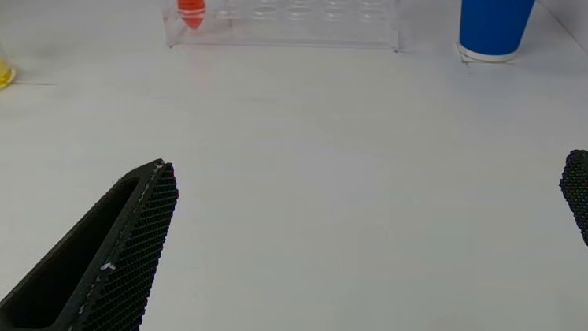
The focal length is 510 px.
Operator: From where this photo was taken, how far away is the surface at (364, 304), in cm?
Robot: In camera coordinates, the surface at (364, 304) has a depth of 26cm.
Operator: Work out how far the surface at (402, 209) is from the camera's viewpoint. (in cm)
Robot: The camera is separated from the surface at (402, 209) by 32cm.
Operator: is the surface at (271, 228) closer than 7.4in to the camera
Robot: No
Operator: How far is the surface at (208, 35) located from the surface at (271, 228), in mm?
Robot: distance from the surface at (208, 35) to the surface at (271, 228) is roughly 299mm
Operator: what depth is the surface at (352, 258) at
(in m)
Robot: The distance from the camera to the surface at (352, 258) is 0.29m.
